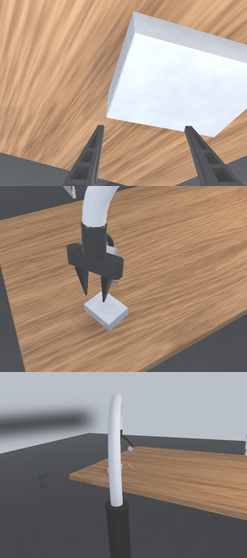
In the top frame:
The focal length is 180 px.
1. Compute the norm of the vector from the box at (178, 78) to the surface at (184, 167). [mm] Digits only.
189
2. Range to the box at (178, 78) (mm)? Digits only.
104
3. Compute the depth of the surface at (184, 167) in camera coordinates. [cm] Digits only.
24.9
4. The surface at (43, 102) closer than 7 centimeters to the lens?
nope
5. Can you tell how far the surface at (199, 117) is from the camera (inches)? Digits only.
5.0
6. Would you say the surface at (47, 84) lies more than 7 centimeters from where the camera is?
yep
